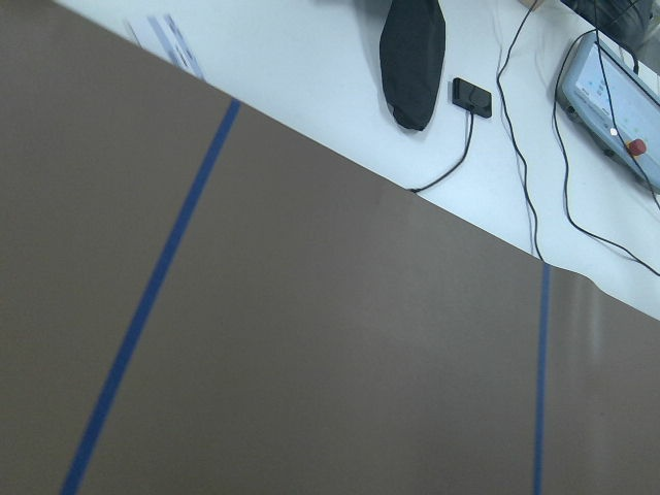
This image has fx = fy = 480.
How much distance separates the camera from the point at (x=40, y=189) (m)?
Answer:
Approximately 0.354m.
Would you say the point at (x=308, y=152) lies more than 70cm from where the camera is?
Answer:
No
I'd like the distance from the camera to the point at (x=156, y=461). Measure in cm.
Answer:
34.3cm from the camera.
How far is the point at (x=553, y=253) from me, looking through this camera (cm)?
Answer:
The depth is 74.9cm.
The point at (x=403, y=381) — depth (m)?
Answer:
0.453m, roughly.
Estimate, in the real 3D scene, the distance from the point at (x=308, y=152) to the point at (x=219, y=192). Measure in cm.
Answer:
I'd say 10.2cm.
